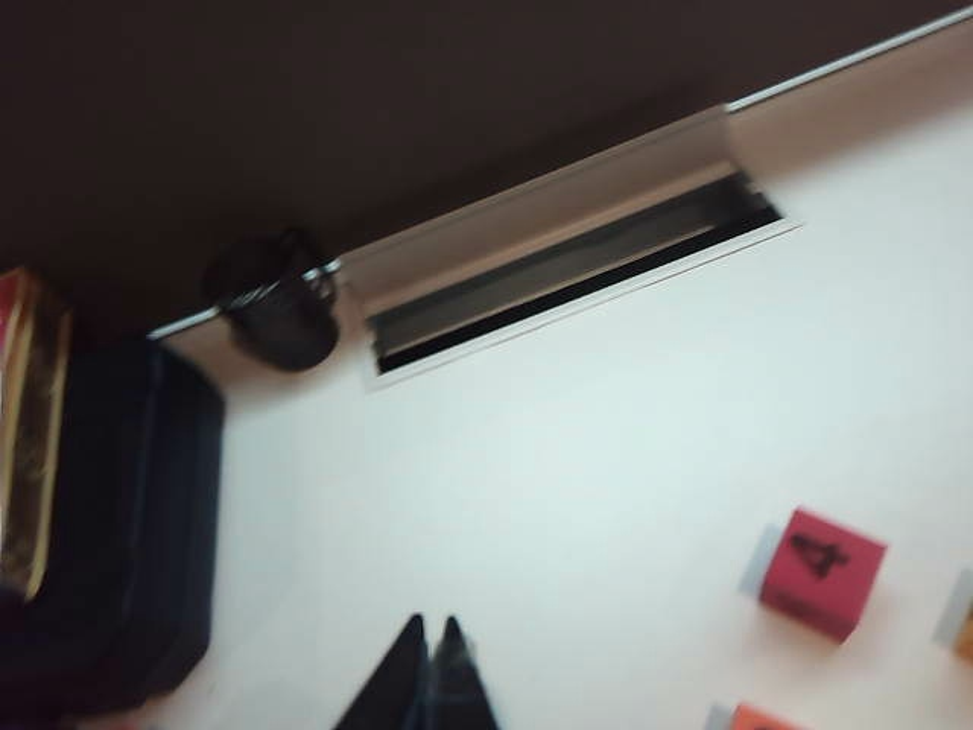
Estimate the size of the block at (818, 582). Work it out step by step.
True span ≈ 5.9 cm
Opposite edges: (801, 621), (843, 528)
Apparent span = √((843 - 801)² + (621 - 528)²) = 102 px
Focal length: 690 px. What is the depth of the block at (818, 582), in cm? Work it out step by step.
Distance from the camera = focal length × true span / apparent span = 690 × 5.9 / 102 = 39.9 cm
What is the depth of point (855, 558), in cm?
38.2
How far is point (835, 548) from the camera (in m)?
0.388
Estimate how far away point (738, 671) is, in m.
0.411
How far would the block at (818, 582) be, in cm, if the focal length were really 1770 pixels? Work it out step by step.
Distance from the camera = focal length × true span / apparent span = 1770 × 5.9 / 102 = 102.4 cm
